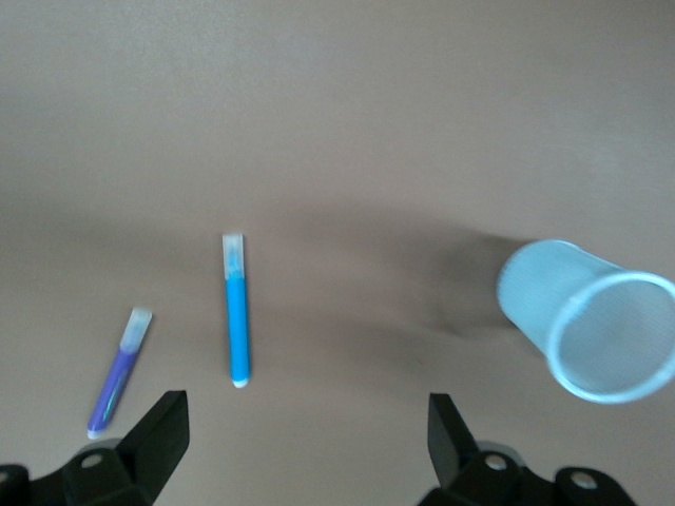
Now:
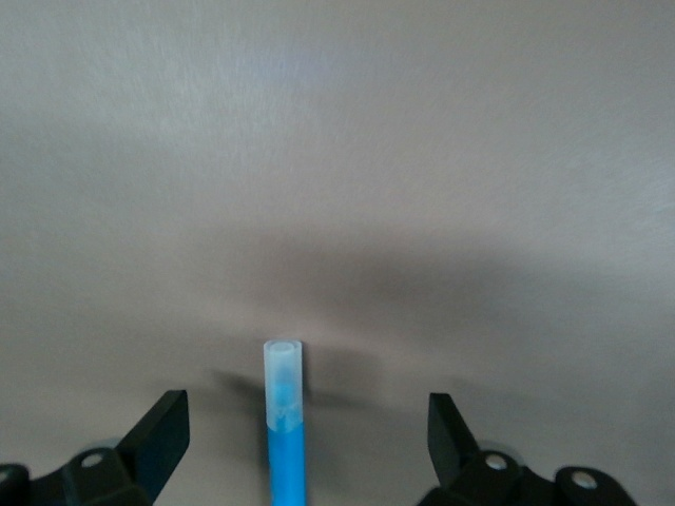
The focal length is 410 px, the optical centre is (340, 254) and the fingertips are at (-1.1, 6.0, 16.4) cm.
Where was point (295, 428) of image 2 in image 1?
[239, 279]
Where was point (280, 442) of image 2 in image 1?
[231, 286]
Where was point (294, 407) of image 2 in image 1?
[238, 268]
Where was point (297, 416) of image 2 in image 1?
[240, 273]
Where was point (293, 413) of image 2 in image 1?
[238, 271]
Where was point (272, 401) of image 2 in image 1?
[227, 264]
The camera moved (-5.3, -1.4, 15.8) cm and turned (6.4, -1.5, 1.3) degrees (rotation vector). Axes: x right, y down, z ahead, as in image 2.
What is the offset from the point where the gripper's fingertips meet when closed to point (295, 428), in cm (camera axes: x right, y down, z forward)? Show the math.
Match in image 1: (239, 279)
Lens distortion: small
With the camera's turn undone = (239, 279) rotated by (-6.4, 1.5, -1.3) degrees = (250, 327)
Shift in y = 327 - 428 = -101 px
Pixels from centre = 327 - 254 = 73 px
Depth = (focal length × move down - pixels from centre × move ahead) / shift = (410 × (-1.4) - 73 × 15.8) / (-101) = (-574 - 1153.4) / (-101) = -1727.4 / (-101) = 17.1 cm
Right of the camera = (x - centre x) × depth / focal length = (295 - 340) × 17.1 / 410 = -1.9 cm
Down from the camera = (y - centre y) × depth / focal length = (428 - 254) × 17.1 / 410 = 7.3 cm
From the fingertips = (right, down, depth) - fingertips = (-1.9, 7.3, 17.1) - (-1.1, 6.0, 16.4) = (-0.8, 1.3, 0.7) cm
Between the fingers? maybe
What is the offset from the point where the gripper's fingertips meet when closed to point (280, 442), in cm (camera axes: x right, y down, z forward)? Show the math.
Match in image 1: (231, 286)
Lens distortion: small
With the camera's turn undone = (231, 286) rotated by (-6.4, 1.5, -1.3) degrees = (242, 335)
Shift in y = 335 - 442 = -107 px
Pixels from centre = 335 - 254 = 81 px
Depth = (focal length × move down - pixels from centre × move ahead) / shift = (410 × (-1.4) - 81 × 15.8) / (-107) = (-574 - 1279.8) / (-107) = -1853.8 / (-107) = 17.3 cm
Right of the camera = (x - centre x) × depth / focal length = (280 - 340) × 17.3 / 410 = -2.5 cm
Down from the camera = (y - centre y) × depth / focal length = (442 - 254) × 17.3 / 410 = 7.9 cm
From the fingertips = (right, down, depth) - fingertips = (-2.5, 7.9, 17.3) - (-1.1, 6.0, 16.4) = (-1.4, 1.9, 0.9) cm
Between the fingers? no
